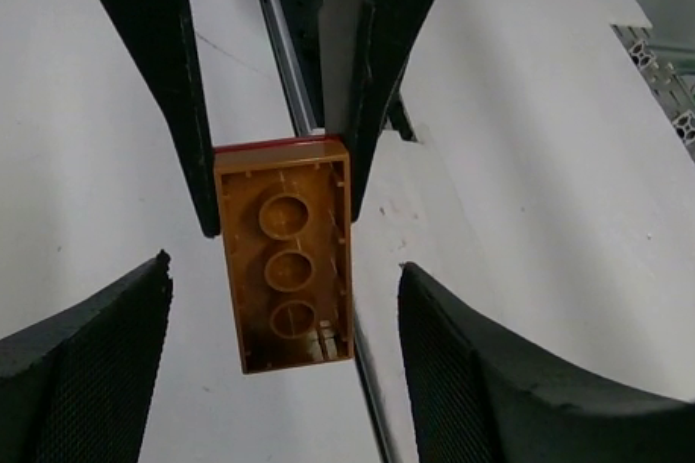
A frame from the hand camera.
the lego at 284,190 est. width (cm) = 3.1
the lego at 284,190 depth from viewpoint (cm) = 13.9
